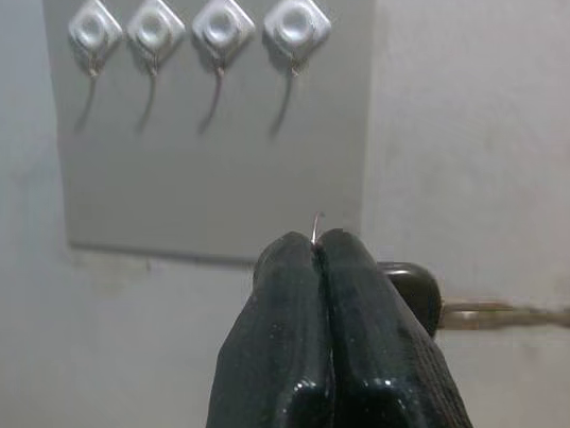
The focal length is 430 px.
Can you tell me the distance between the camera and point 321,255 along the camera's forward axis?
0.279 ft

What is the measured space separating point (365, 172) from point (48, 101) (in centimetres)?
31.1

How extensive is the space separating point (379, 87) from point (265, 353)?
32.9 centimetres

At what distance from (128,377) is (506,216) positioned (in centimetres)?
41.7

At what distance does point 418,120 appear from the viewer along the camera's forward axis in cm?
35.5

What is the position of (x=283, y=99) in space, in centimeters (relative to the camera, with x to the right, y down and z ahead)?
(-0.1, -9.6, 36.6)

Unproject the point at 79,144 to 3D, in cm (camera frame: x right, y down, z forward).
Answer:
(-20.1, -6.7, 41.9)

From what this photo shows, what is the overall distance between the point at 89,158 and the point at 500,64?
0.370 meters

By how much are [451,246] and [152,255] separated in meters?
0.281

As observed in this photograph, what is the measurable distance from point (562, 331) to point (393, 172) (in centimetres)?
19.6

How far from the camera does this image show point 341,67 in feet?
1.159

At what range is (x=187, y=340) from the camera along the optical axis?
1.470 feet

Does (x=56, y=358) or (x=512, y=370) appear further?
(x=56, y=358)

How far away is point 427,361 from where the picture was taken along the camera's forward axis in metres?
0.060

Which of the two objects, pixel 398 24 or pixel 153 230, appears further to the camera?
pixel 153 230

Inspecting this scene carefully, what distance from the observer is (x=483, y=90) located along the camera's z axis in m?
0.343

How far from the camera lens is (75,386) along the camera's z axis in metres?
0.496

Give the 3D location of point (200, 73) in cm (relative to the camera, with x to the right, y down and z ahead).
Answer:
(-7.4, -12.1, 37.6)

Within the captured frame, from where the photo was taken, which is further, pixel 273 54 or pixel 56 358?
pixel 56 358

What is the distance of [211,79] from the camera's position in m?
0.375

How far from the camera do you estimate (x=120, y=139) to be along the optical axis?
40.7cm
